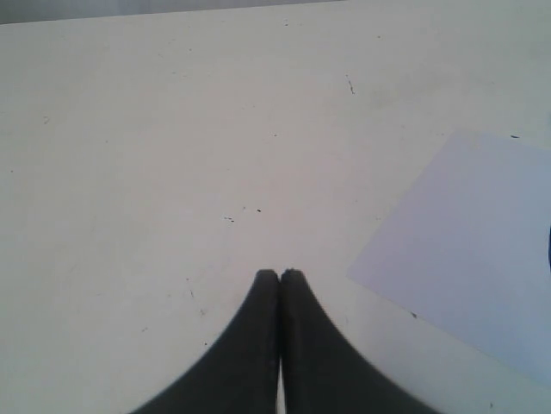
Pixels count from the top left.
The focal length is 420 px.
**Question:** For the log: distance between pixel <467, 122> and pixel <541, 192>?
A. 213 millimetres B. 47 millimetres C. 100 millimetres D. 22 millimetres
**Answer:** C

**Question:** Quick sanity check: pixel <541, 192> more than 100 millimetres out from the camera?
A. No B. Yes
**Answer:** B

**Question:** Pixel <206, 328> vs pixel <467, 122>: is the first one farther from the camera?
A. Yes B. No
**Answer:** B

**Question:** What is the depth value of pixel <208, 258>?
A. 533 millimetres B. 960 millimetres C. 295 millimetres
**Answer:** C

